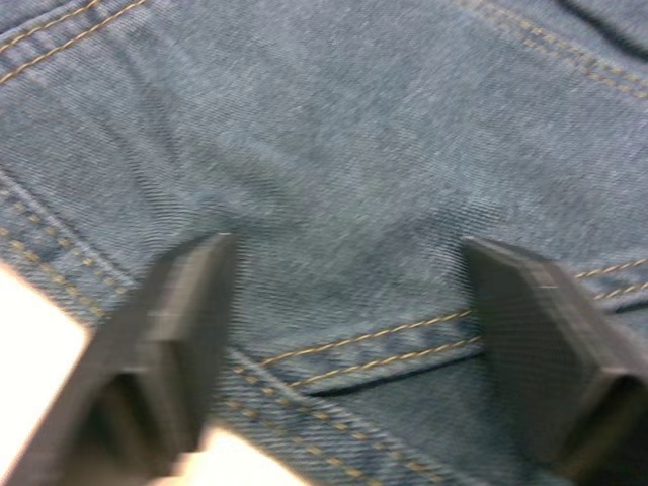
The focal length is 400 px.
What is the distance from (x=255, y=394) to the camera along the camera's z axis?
85 millimetres

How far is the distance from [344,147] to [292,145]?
0.014m

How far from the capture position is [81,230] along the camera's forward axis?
0.094 meters

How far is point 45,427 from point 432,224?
0.280ft

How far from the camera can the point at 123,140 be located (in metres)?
0.102

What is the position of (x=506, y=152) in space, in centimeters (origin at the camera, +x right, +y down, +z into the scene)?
(5.1, -2.5, 10.9)

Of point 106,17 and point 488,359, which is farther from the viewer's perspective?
point 106,17

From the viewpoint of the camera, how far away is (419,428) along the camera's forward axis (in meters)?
0.085

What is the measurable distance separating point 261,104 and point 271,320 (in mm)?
58

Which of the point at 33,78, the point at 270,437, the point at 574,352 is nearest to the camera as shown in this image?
the point at 574,352

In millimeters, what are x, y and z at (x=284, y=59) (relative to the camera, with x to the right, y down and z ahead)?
(-11, -52, 114)

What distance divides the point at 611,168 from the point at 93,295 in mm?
135

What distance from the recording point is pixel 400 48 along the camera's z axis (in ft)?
0.384

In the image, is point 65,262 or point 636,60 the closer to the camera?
point 65,262

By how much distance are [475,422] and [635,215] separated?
0.068 m

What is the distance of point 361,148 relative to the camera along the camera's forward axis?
0.352ft

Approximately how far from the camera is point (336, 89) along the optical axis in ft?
0.369

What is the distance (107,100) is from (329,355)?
0.087 metres

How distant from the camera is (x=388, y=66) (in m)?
0.116

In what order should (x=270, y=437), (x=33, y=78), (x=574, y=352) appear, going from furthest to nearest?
1. (x=33, y=78)
2. (x=270, y=437)
3. (x=574, y=352)

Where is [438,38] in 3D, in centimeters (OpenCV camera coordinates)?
(3.5, -6.1, 11.9)

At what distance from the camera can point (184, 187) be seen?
3.91 inches

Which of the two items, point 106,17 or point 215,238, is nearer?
point 215,238
